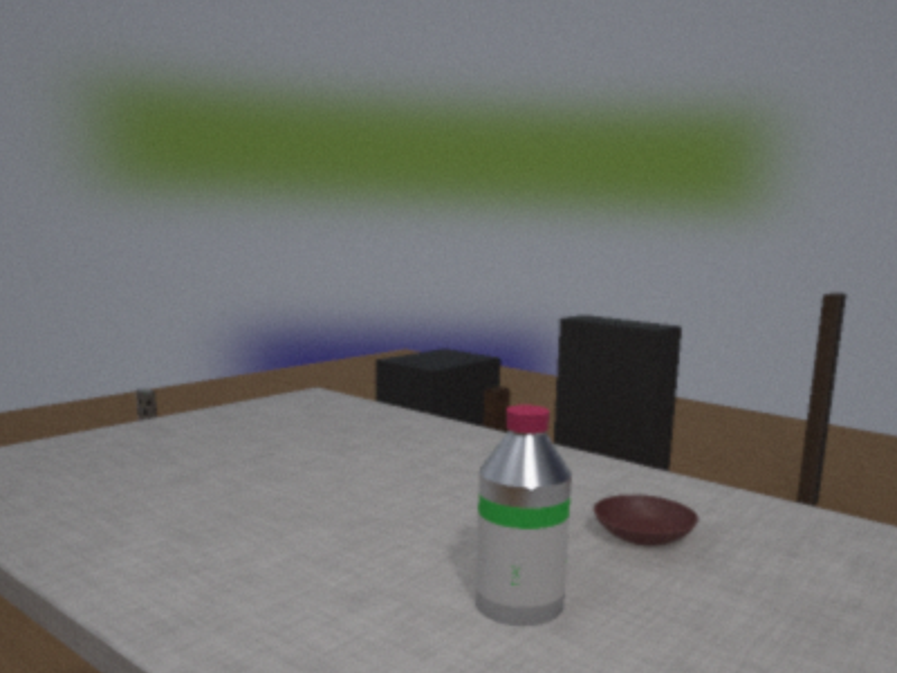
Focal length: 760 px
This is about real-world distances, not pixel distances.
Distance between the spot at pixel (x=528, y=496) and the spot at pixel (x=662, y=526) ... 24.6 cm
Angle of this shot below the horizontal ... 9°
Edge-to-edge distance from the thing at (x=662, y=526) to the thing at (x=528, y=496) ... 9.6 cm
